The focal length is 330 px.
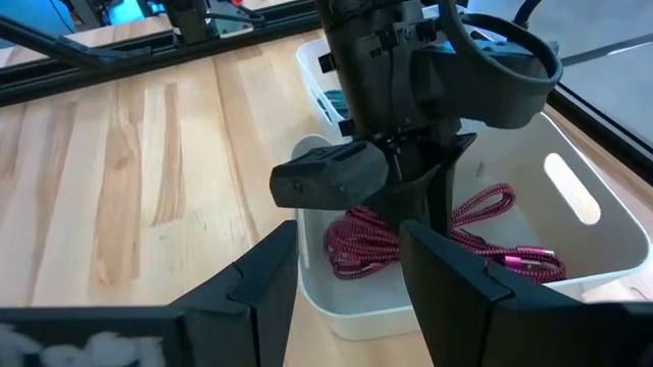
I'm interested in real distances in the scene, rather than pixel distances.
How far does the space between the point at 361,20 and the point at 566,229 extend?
21.1 cm

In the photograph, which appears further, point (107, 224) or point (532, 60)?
point (107, 224)

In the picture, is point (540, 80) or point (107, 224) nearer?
point (540, 80)

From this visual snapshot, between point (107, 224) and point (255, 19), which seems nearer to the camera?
point (107, 224)

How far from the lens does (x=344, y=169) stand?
0.14 metres

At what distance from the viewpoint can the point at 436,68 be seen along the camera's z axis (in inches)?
6.56

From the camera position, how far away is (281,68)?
45.1 cm

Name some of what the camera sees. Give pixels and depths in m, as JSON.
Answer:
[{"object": "white bin", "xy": [571, 218], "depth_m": 0.240}]

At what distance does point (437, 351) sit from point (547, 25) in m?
2.54

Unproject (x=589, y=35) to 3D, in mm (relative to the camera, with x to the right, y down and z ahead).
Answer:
(1531, -850, 1915)

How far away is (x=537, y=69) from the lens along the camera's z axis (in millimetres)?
154

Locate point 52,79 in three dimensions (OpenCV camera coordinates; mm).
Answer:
(-366, -138, 443)

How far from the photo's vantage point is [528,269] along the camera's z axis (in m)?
0.24

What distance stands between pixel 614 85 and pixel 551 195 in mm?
1913

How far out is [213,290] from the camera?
0.06 meters

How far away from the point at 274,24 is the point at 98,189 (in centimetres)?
32.5

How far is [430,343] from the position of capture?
0.280ft

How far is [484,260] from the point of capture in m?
0.08
